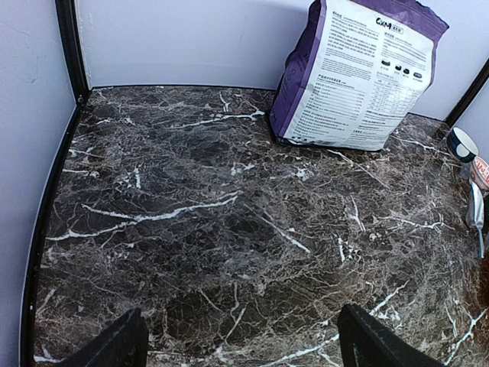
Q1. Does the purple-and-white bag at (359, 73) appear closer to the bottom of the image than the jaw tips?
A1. No.

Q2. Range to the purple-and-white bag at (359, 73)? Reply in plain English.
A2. I'd estimate 34.3 cm.

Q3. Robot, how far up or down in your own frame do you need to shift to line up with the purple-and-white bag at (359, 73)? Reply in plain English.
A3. Target offset 10.2 cm up.

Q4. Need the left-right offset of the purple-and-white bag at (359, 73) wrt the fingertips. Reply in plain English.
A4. My estimate is 17.9 cm right.

